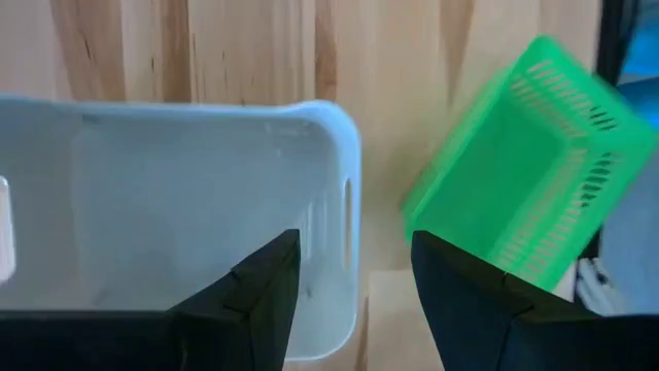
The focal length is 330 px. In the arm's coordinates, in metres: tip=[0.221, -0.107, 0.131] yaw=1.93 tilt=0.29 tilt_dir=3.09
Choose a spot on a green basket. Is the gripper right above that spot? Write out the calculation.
Green basket: pixel (531, 170)
Where the gripper would land: (323, 197)
Offset right in the image ≈ 0.171 m
Offset up in the image ≈ 0.019 m
Image right, in the arm's axes = (cos(yaw), sin(yaw)) = (cos(1.93), sin(1.93)) = (-0.352, 0.936)
Image up, in the arm's axes = (-sin(yaw), cos(yaw)) = (-0.936, -0.352)
Move = offset right * image right + offset up * image up = 0.171 * (-0.352, 0.936) + 0.019 * (-0.936, -0.352) = (-0.078, 0.153) m
Target = tip + move = (0.221, -0.107) + (-0.078, 0.153) = (0.143, 0.046) m
Distance to move = sqrt((-0.078)^2 + 0.153^2) = 0.172 m
Lined up (within 0.02 m)? 0.172 >= 0.02, so no
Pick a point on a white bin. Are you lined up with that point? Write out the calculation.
White bin: pixel (159, 187)
Where the gripper would land: (323, 197)
Offset right in the image ≈ -0.120 m
Offset up in the image ≈ 0.010 m
Image right, in the arm's axes = (cos(yaw), sin(yaw)) = (cos(1.93), sin(1.93)) = (-0.352, 0.936)
Image up, in the arm's axes = (-sin(yaw), cos(yaw)) = (-0.936, -0.352)
Move = offset right * image right + offset up * image up = -0.120 * (-0.352, 0.936) + 0.010 * (-0.936, -0.352) = (0.033, -0.116) m
Target = tip + move = (0.221, -0.107) + (0.033, -0.116) = (0.254, -0.223) m
Distance to move = sqrt(0.033^2 + (-0.116)^2) = 0.121 m
Lined up (within 0.02 m)? 0.121 >= 0.02, so no
